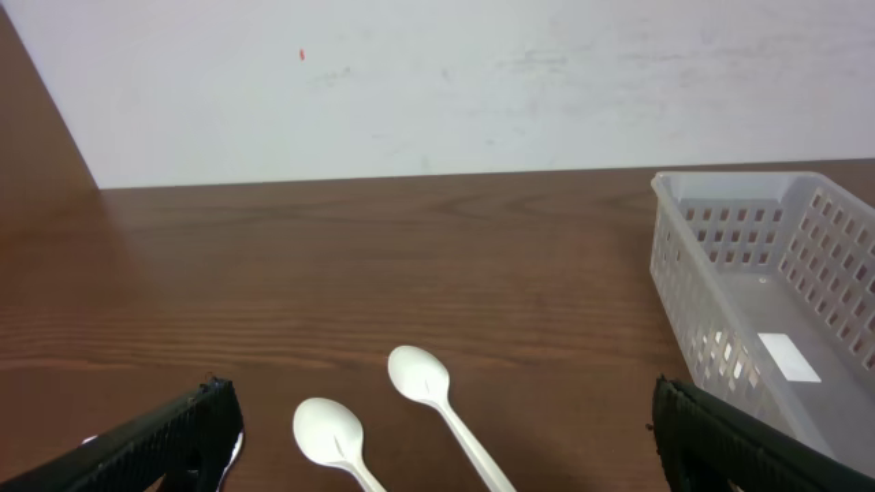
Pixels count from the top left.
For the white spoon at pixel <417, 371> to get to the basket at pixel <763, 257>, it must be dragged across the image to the right.
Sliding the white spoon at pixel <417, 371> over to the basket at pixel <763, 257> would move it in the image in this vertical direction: up.
